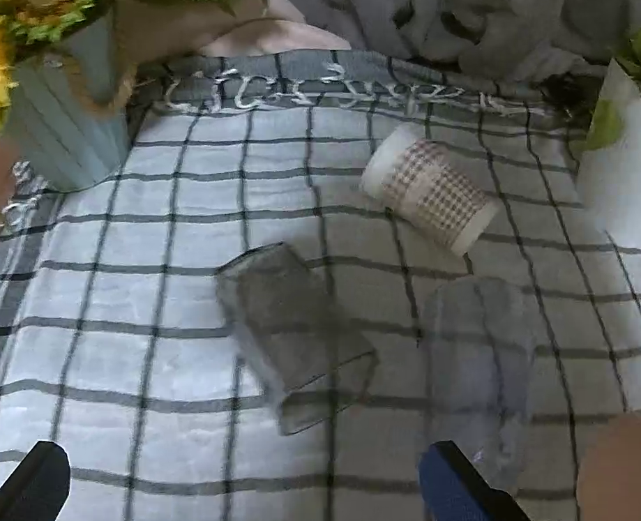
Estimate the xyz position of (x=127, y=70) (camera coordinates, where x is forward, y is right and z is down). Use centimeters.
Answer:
(31.4, -15.4, -16.8)

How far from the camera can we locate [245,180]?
36.7 centimetres

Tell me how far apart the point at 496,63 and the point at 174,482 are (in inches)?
19.41

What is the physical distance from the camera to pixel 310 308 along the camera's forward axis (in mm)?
220

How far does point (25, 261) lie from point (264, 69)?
31.1 centimetres

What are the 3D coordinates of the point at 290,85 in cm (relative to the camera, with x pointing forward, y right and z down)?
(43.0, -2.5, -18.7)

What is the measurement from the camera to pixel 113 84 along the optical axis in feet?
1.006

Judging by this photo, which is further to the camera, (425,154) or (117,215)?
(117,215)

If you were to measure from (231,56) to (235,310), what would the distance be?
33.7 cm

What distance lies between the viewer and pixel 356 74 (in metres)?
0.437

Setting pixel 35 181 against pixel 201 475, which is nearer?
pixel 201 475

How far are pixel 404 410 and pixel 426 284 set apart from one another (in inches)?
3.87

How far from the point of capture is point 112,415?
0.770 feet

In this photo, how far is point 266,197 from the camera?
0.355 m

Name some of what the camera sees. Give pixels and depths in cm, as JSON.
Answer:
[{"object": "checked cloth", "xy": [145, 408], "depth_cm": 24.0}]

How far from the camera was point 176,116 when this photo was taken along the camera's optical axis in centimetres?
42.7

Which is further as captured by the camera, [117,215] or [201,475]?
[117,215]

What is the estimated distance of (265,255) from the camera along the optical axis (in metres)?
0.242
